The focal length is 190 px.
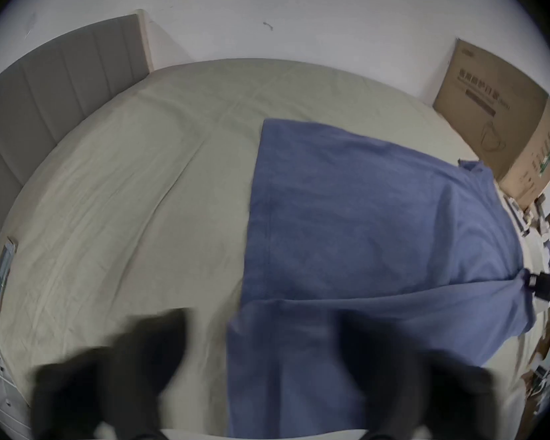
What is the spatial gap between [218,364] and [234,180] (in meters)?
0.167

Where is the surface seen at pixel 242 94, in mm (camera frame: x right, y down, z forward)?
(-63, -262, 334)

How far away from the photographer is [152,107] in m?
0.304

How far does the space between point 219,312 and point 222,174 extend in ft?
0.454

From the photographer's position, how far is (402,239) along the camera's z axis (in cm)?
17.2

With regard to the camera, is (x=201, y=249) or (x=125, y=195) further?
(x=125, y=195)

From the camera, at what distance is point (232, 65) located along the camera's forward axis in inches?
20.51

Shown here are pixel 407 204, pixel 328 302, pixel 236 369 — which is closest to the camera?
pixel 236 369

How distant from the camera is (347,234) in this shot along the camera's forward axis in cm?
16.8

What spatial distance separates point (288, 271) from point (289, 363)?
0.070 meters

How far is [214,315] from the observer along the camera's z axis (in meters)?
0.119

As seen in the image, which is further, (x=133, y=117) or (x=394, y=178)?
(x=133, y=117)

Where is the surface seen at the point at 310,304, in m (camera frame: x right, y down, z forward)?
(0.027, 0.062, 0.129)

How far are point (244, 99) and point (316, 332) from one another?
0.378 metres

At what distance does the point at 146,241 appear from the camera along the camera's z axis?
0.472 feet

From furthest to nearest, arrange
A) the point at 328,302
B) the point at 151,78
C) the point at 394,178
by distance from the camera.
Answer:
the point at 151,78 → the point at 394,178 → the point at 328,302

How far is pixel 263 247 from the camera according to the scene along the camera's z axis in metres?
0.153

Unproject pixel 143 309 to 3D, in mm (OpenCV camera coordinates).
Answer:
(-102, 70, 112)

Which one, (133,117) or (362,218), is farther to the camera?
(133,117)

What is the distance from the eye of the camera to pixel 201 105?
0.298 m

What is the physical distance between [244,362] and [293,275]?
7.5cm

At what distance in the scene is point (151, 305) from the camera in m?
0.115

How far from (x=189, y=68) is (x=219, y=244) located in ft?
2.555
